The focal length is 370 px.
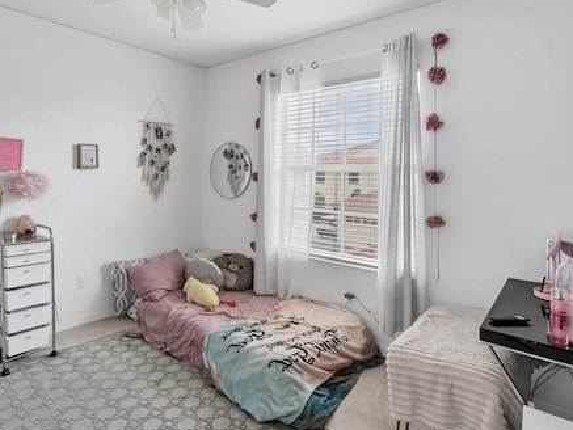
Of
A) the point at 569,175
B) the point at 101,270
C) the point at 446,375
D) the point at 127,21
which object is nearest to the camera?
the point at 446,375

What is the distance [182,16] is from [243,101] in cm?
179

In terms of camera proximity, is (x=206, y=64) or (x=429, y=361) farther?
(x=206, y=64)

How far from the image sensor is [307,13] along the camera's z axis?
2.71 metres

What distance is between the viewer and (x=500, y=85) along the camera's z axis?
2.44 meters

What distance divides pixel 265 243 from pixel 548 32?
2445 mm

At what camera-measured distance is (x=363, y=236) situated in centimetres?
307

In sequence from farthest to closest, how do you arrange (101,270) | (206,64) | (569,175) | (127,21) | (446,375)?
(206,64) → (101,270) → (127,21) → (569,175) → (446,375)

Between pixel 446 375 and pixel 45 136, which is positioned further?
pixel 45 136

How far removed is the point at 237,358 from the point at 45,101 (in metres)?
2.48

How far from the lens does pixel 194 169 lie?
4.08 m

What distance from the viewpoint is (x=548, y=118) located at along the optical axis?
91.3 inches

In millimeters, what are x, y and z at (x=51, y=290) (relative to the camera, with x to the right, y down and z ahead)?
(-1725, 554, 2569)

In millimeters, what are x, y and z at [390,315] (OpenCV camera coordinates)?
(711, 700, 2792)

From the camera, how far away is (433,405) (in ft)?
6.22

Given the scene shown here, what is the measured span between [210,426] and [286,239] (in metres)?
1.69

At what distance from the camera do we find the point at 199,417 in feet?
6.98

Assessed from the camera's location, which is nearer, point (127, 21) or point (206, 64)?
point (127, 21)

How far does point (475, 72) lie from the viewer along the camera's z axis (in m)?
2.51

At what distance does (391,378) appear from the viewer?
1.99 meters

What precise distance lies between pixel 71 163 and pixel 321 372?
2.57m

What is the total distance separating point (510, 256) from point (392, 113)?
117 centimetres

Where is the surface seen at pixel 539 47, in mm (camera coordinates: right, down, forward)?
(1458, -984, 2311)
